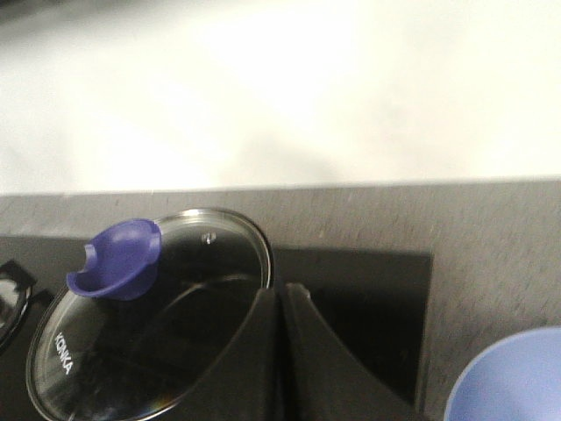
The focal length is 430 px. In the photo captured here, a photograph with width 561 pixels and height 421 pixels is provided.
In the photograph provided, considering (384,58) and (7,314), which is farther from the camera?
(7,314)

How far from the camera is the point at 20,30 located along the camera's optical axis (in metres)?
0.513

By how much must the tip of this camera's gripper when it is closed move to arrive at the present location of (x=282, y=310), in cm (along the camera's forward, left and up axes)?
(-2.0, 0.1, 0.7)

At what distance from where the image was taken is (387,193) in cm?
51.2

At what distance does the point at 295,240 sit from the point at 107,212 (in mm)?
357

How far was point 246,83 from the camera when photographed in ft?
1.582

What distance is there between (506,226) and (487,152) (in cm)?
8.6

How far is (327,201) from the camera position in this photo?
0.540m

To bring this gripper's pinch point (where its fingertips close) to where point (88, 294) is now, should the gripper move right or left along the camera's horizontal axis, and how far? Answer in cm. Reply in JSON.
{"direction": "left", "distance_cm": 11.6}

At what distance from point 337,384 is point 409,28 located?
0.388m

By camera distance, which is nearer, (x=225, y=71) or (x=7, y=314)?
(x=225, y=71)

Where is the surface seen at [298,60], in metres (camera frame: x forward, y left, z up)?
(0.444, -0.015, 0.146)

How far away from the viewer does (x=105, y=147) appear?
62.3cm

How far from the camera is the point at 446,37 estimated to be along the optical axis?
38.9 cm

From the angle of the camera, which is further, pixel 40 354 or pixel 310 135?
pixel 310 135

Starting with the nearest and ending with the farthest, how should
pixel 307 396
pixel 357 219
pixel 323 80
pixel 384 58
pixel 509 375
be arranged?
1. pixel 307 396
2. pixel 509 375
3. pixel 384 58
4. pixel 323 80
5. pixel 357 219

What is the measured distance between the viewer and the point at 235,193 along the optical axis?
24.42 inches

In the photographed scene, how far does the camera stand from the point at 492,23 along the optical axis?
0.371 m

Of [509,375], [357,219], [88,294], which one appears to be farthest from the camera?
[357,219]

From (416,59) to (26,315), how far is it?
574 mm

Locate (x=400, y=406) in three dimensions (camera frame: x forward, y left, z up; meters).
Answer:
(0.063, -0.017, -0.030)

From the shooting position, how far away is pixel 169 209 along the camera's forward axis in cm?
64.6

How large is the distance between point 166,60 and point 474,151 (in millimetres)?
356

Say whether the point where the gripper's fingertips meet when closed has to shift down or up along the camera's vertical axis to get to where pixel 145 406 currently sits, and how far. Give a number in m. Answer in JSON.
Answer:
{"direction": "down", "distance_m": 0.079}

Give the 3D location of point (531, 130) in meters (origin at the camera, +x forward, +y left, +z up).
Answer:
(0.429, -0.246, 0.071)

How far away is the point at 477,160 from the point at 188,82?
0.338m

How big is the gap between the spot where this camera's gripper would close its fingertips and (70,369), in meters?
0.211
